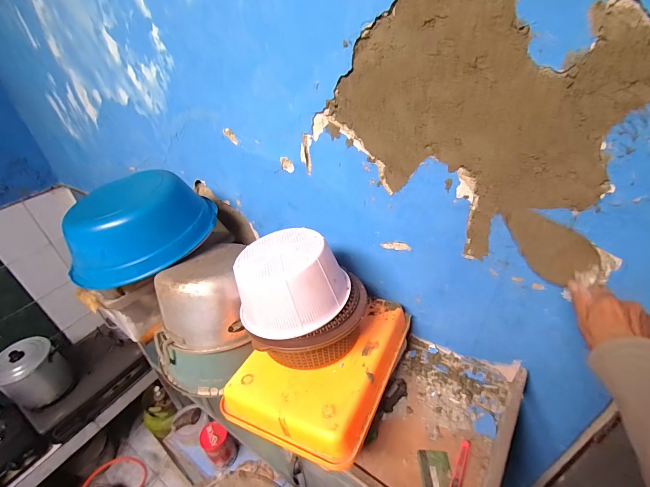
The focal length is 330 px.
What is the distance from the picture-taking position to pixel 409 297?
2.356 feet

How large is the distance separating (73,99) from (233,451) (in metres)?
1.400

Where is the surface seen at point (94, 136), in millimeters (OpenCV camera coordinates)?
(-863, -402, 1231)

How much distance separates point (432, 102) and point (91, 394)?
2.165 metres

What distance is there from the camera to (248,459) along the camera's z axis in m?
1.294

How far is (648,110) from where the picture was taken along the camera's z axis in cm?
36.1

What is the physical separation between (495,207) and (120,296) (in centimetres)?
77.2

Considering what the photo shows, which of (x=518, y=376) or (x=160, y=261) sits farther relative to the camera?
(x=160, y=261)

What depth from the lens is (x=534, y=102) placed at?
1.360 feet

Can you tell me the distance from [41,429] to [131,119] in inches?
66.00

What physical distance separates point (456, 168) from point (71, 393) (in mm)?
2186

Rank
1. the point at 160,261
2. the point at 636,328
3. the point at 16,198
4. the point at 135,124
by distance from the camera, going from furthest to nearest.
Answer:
the point at 16,198 → the point at 135,124 → the point at 160,261 → the point at 636,328

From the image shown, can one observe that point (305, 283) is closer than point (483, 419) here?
Yes

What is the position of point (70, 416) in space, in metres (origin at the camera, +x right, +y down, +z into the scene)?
(-1.308, 0.891, 1.694)

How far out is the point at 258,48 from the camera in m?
0.601

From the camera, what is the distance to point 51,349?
1.569m

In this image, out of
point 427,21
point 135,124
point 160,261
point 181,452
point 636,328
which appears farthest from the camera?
point 181,452

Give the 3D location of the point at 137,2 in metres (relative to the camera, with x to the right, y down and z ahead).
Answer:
(-0.403, -0.519, 0.709)

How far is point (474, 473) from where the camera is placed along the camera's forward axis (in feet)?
1.861

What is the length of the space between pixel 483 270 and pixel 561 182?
0.194 m

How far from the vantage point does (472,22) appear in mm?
406

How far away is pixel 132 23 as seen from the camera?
763 millimetres
